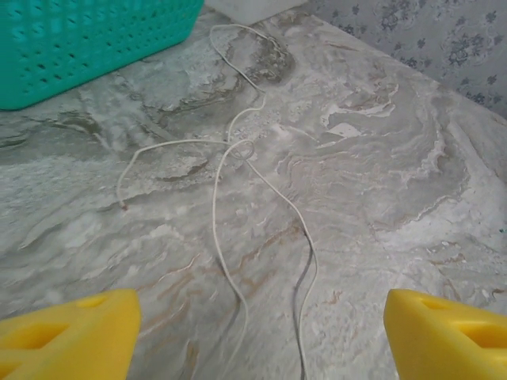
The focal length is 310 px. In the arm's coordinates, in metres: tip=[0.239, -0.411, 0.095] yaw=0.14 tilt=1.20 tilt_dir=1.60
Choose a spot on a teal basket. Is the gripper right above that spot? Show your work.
Teal basket: at (60, 43)
Spot straight below the gripper: (220, 366)
Offset right in the image ≈ -0.123 m
Offset up in the image ≈ 0.155 m
Image right, in the arm's axes = (cos(yaw), sin(yaw)) = (cos(0.14), sin(0.14)) = (0.990, 0.140)
Image up, in the arm's axes = (-sin(yaw), cos(yaw)) = (-0.140, 0.990)
Move = offset right · image right + offset up · image up = -0.123 · (0.990, 0.140) + 0.155 · (-0.140, 0.990) = (-0.143, 0.136) m
Goal = tip + move = (0.239, -0.411) + (-0.143, 0.136) = (0.096, -0.275) m
Length of the move = √((-0.143)² + 0.136²) = 0.197 m
Lined up (within 0.02 m)? 0.197 ≥ 0.02, so no
